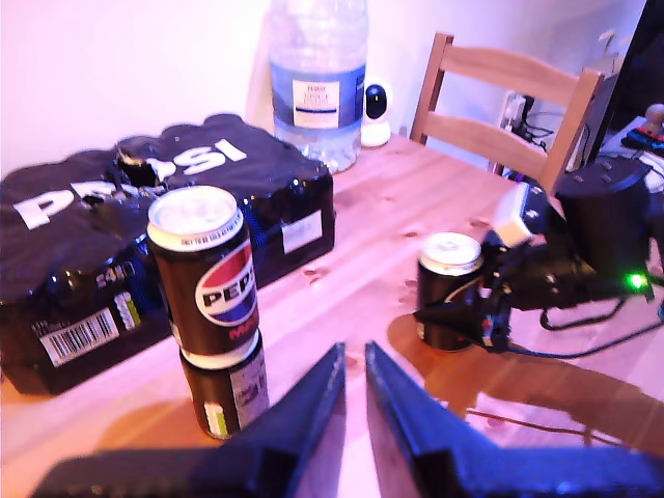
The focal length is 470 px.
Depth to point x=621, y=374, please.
Its depth is about 48.8cm.
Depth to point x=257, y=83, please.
Its depth is about 76.6cm.
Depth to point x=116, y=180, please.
Its depth is about 57.3cm.
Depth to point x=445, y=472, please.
Its depth is about 5.8cm.
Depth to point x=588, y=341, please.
Its depth is about 52.3cm.
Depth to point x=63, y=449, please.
Its depth is about 41.1cm.
